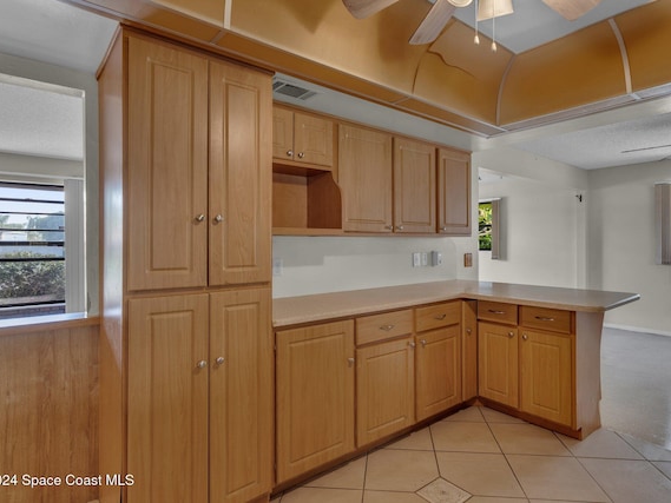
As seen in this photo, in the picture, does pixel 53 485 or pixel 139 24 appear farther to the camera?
pixel 53 485

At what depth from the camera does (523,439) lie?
249 centimetres

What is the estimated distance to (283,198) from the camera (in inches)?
103

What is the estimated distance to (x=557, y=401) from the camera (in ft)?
8.15

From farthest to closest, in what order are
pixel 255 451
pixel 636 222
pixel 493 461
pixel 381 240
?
1. pixel 636 222
2. pixel 381 240
3. pixel 493 461
4. pixel 255 451

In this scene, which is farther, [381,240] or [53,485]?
[381,240]

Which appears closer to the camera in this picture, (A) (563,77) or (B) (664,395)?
(A) (563,77)

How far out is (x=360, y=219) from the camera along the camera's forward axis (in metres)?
2.64

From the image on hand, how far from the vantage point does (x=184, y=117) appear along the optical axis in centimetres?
167

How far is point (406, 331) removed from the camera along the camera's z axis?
2.48m

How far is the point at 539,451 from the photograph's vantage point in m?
2.35

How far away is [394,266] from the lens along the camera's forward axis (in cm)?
325

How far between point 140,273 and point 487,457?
2.21m

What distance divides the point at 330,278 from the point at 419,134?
1.53 metres

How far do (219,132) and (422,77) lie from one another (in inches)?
55.3

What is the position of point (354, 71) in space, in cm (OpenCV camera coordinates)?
(11, -100, 212)

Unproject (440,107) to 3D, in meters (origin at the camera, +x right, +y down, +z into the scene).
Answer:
(0.72, -0.99, 2.58)

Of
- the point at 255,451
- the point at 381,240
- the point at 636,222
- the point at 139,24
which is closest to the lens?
the point at 139,24

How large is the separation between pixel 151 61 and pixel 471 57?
200 centimetres

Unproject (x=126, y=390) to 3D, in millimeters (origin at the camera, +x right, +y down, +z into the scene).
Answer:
(-827, 553, 1554)

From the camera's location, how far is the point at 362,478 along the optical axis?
2130 mm

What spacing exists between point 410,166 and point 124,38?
2.03m

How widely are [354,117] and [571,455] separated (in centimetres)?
269
